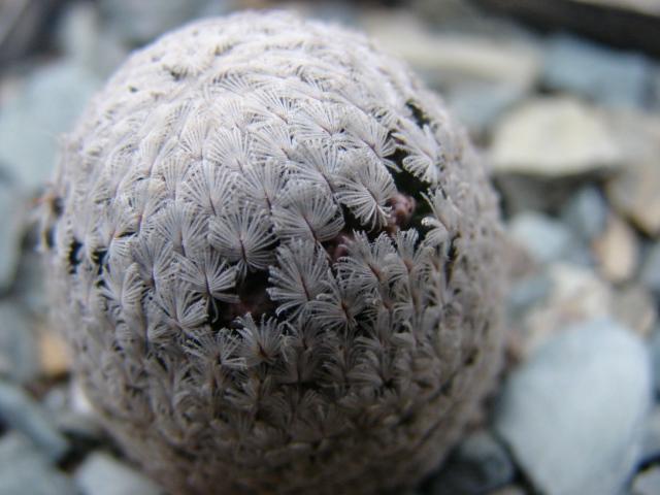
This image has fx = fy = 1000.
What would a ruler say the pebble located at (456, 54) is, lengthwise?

1.8cm.

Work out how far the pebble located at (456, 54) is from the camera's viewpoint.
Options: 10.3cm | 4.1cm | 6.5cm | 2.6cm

10.3cm

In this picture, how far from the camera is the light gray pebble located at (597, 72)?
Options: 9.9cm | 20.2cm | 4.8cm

9.9cm

